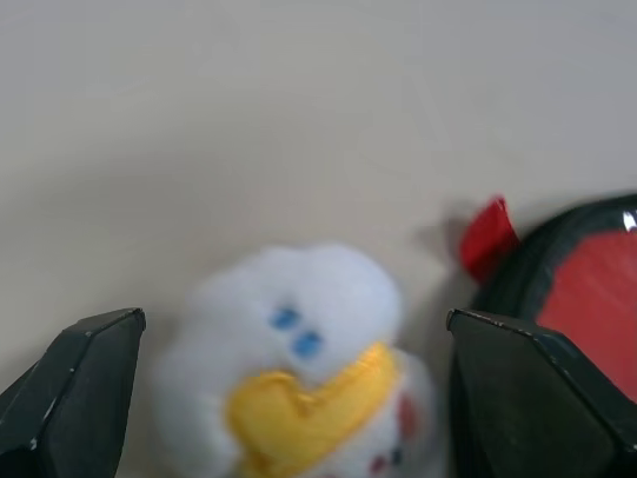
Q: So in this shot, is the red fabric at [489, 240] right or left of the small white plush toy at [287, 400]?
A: right
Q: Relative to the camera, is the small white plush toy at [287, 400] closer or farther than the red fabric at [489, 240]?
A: closer
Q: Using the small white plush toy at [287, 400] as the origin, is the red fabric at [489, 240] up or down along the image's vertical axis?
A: up
